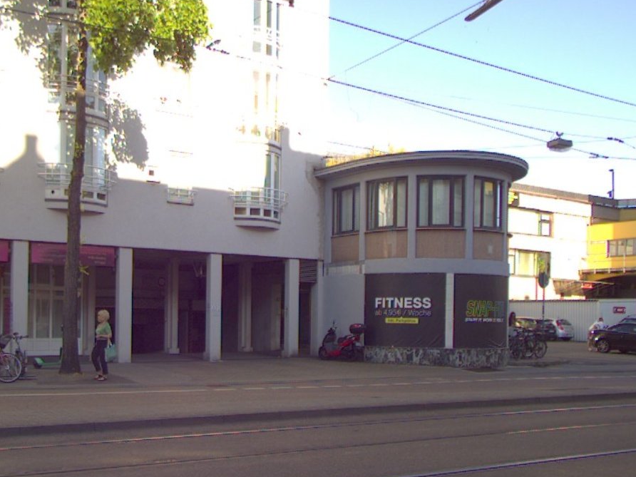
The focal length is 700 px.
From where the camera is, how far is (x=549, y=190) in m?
58.3

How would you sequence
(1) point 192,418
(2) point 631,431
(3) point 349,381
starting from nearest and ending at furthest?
(1) point 192,418 < (2) point 631,431 < (3) point 349,381

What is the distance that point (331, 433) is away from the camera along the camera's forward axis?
29.9ft

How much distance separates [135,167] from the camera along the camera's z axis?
21686mm

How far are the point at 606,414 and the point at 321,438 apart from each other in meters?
5.76

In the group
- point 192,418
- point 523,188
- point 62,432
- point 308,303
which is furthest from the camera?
point 523,188

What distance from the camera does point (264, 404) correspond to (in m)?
10.6

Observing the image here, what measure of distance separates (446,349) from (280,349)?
225 inches

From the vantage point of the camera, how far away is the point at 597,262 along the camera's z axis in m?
58.4

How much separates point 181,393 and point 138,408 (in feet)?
8.05

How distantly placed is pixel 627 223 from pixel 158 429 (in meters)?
55.4

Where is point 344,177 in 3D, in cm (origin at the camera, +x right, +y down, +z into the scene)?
(83, -202, 2570)

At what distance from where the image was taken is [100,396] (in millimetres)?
11547

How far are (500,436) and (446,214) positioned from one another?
15210mm

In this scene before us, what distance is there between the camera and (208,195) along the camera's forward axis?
23.4 meters

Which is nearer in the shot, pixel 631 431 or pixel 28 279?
pixel 631 431

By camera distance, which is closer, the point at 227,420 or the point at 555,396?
the point at 227,420

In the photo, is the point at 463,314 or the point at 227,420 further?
the point at 463,314

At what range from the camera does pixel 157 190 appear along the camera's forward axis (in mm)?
22103

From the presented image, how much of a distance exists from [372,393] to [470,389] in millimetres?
2367

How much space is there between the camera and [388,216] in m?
24.6

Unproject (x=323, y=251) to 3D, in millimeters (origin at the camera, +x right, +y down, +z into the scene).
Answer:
(143, 466, 26196)

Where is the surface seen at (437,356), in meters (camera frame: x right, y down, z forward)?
(3.79, 3.71, 23.50)
